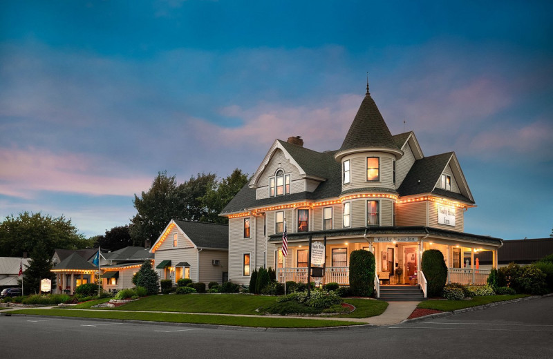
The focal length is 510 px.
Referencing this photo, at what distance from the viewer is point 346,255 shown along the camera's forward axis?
36000mm

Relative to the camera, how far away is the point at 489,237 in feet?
118

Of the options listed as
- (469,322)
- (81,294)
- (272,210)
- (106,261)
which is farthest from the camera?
(106,261)

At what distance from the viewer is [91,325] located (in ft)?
79.5

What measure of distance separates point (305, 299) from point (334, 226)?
1157 centimetres

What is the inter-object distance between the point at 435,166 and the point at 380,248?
301 inches

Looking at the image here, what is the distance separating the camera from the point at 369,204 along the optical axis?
1372 inches

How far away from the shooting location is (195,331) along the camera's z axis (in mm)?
20141

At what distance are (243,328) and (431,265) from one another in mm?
12527

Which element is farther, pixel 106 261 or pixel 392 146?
pixel 106 261

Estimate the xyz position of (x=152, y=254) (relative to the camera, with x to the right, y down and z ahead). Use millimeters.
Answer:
(-15022, 9080, 61875)

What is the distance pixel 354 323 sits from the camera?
20266mm

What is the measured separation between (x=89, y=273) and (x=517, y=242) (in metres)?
49.2

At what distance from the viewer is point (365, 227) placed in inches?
1251

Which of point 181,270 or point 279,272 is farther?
point 181,270

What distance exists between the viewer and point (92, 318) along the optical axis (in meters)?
29.6

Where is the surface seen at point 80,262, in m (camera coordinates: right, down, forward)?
(-22.97, 9.68, 59.91)

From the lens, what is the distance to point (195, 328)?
22156 mm

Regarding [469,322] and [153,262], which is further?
[153,262]

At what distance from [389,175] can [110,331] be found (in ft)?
70.6

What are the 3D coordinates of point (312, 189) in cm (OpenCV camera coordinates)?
(284, 79, 4003)

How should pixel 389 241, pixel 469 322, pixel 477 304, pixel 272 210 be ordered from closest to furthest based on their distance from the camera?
pixel 469 322
pixel 477 304
pixel 389 241
pixel 272 210

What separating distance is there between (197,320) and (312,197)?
17.3 m
